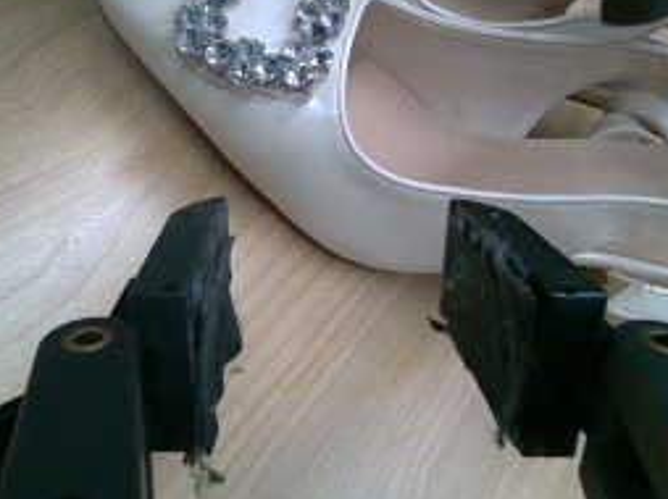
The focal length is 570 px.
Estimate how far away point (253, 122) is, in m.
0.150
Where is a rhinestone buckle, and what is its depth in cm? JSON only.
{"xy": [282, 72], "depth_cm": 14.5}
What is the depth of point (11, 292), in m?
0.139
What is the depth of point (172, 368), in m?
0.075
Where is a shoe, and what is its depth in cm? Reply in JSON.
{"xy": [406, 124], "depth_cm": 20.1}
